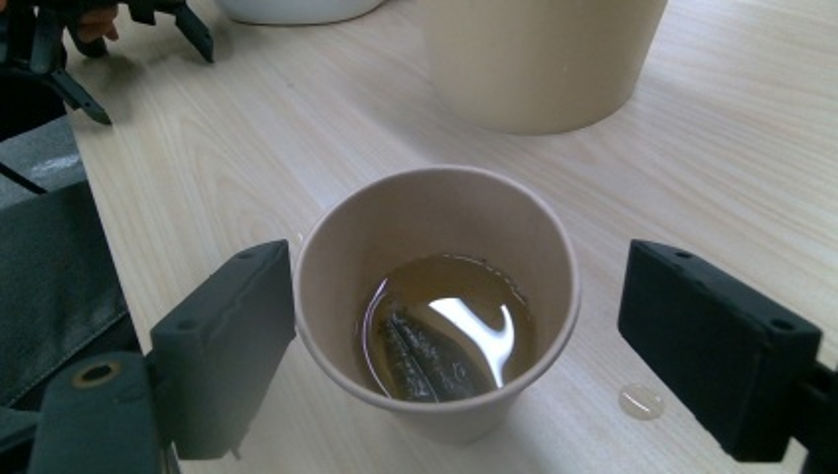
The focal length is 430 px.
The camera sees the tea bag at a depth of 0.138 m.
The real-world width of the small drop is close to 0.016 m.
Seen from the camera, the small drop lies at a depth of 0.160 m.
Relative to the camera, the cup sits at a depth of 0.149 m.
